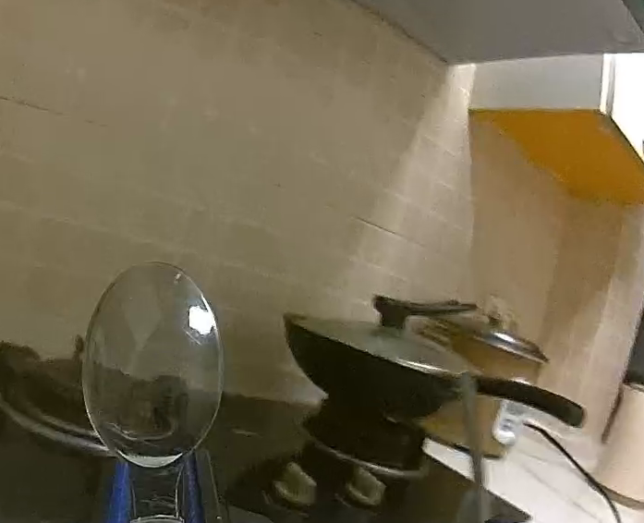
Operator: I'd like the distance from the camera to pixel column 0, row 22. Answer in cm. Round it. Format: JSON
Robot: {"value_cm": 66}
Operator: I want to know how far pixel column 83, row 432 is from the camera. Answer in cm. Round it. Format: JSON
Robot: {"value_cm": 48}
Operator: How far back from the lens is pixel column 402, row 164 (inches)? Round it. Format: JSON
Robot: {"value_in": 44}
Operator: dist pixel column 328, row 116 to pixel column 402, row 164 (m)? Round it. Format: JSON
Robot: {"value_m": 0.20}
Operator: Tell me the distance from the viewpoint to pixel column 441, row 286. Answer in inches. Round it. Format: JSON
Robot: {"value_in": 49}
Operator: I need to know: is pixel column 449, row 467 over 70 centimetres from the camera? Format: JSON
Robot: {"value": true}
